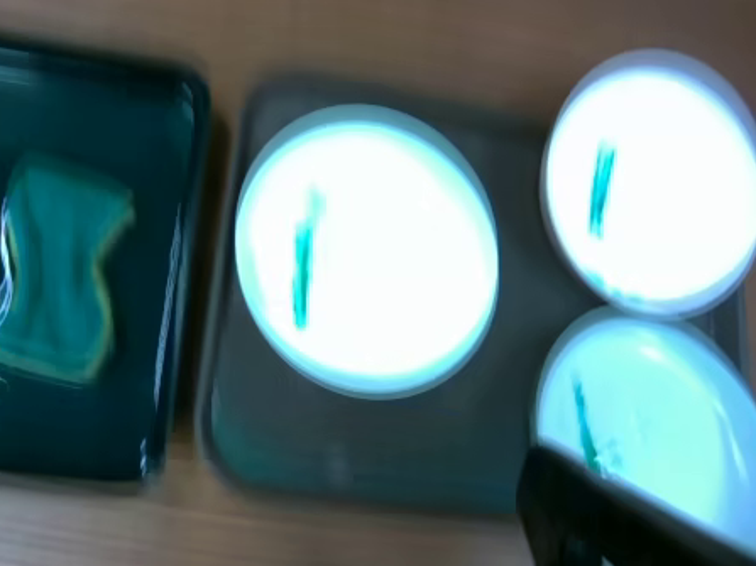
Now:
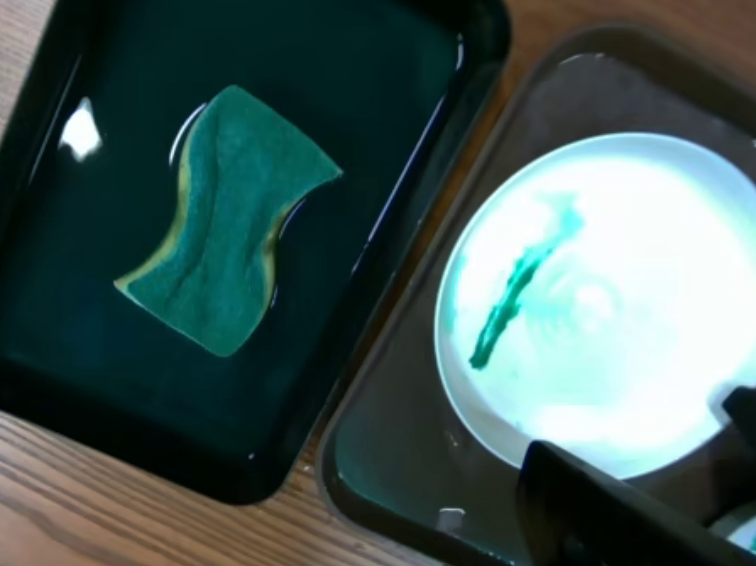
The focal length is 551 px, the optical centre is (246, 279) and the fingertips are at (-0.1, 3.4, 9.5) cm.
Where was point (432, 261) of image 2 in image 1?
[227, 259]
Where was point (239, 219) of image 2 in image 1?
[60, 264]
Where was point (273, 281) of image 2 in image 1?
[108, 308]
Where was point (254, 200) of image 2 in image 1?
[69, 246]
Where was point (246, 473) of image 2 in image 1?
[139, 462]
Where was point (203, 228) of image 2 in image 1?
[36, 278]
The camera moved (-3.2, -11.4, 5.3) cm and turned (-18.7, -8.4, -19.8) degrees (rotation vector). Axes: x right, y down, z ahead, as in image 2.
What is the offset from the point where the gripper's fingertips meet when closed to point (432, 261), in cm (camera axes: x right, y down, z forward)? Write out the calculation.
In image 1: (227, 259)
Lens distortion: small
Corrected for the turn = (227, 259) rotated by (18.7, 8.4, 19.8) degrees = (350, 81)
Parallax in y = 81 - 261 = -180 px
Pixels from centre = 81 - 279 = -198 px
Depth = (focal length * move down - pixels from centre * move ahead) / parallax = (551 * (-11.4) - (-198) * 5.3) / (-180) = (-6281.4 - (-1049.4)) / (-180) = -5232 / (-180) = 29.1 cm
Right of the camera = (x - centre x) * depth / focal length = (432 - 246) * 29.1 / 551 = 9.8 cm
Down from the camera = (y - centre y) * depth / focal length = (261 - 279) * 29.1 / 551 = -1.0 cm
From the fingertips = (right, down, depth) - fingertips = (9.8, -1.0, 29.1) - (-0.1, 3.4, 9.5) = (9.9, -4.4, 19.6) cm
Would the fingertips close on that exact spot? no
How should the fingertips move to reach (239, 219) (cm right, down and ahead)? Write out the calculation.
In image 1: (60, 264)
Lens distortion: small
Corrected for the turn = (60, 264) rotated by (18.7, 8.4, 19.8) degrees = (183, 30)
Parallax in y = 30 - 219 = -189 px
Pixels from centre = 30 - 279 = -249 px
Depth = (focal length * move down - pixels from centre * move ahead) / parallax = (551 * (-11.4) - (-249) * 5.3) / (-189) = (-6281.4 - (-1319.7)) / (-189) = -4961.7 / (-189) = 26.3 cm
Right of the camera = (x - centre x) * depth / focal length = (239 - 246) * 26.3 / 551 = -0.3 cm
Down from the camera = (y - centre y) * depth / focal length = (219 - 279) * 26.3 / 551 = -2.9 cm
From the fingertips = (right, down, depth) - fingertips = (-0.3, -2.9, 26.3) - (-0.1, 3.4, 9.5) = (-0.2, -6.3, 16.8) cm
Would the fingertips close on that exact spot? no
